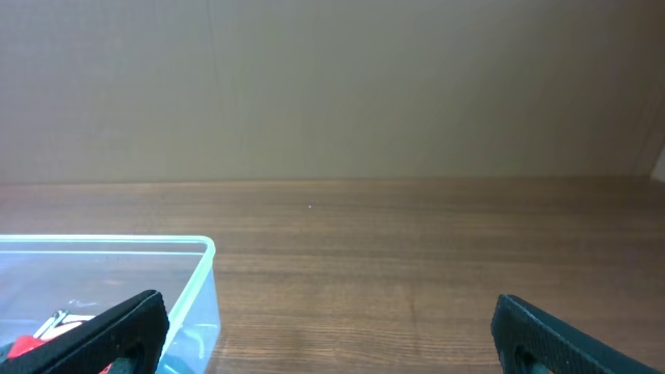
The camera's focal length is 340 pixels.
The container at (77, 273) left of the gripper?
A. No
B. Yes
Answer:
B.
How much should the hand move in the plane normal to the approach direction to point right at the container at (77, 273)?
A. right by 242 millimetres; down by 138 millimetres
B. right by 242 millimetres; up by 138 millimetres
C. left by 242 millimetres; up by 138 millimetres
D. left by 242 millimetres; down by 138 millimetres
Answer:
D.
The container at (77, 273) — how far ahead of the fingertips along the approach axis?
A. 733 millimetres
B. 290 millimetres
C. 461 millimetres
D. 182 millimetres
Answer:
D.
